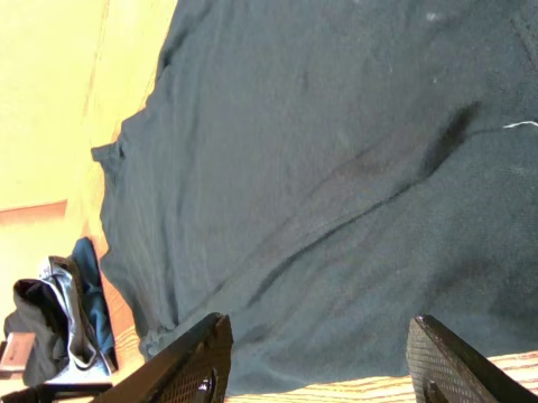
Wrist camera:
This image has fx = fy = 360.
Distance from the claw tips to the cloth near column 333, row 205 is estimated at 11.0 centimeters.
